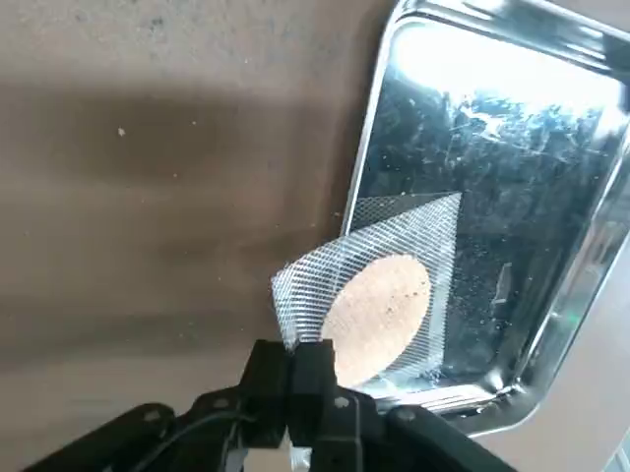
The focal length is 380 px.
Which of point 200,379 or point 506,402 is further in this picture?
point 506,402

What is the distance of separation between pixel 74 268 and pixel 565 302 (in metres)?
0.30

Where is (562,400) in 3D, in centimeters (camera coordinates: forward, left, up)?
(34.7, -22.5, -14.8)

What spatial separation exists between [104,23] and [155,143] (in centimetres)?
4.1

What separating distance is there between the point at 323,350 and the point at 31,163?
12.4 cm

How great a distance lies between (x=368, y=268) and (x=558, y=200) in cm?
13.6

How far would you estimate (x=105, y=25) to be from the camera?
127 millimetres

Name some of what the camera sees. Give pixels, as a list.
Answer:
- mesh [330,273]

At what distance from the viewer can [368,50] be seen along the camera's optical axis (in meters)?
0.16

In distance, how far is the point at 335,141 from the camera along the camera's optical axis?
0.562 feet

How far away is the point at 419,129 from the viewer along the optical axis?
18.4 cm

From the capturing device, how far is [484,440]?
0.33 meters

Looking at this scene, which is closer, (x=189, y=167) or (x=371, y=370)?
(x=189, y=167)

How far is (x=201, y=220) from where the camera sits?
16.4 centimetres

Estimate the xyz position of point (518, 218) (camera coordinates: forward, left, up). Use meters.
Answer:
(0.233, -0.123, 0.013)

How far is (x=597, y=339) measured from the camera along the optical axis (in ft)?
1.07

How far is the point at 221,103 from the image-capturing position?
149 millimetres

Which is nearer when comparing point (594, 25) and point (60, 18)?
point (60, 18)
